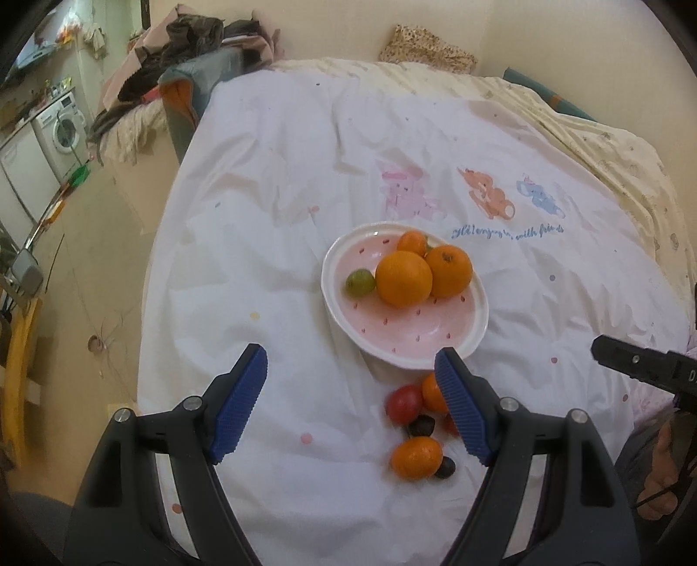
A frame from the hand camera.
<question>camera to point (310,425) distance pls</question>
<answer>8.0 inches</answer>
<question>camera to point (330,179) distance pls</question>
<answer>15.6 inches</answer>
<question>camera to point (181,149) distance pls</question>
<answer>15.5 inches</answer>
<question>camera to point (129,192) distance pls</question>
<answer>24.4 inches</answer>
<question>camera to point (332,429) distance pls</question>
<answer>8.1 inches</answer>
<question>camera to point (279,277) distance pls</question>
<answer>11.2 inches</answer>
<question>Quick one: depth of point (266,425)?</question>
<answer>7.6 inches</answer>
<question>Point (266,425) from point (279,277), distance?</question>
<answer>6.1 inches</answer>
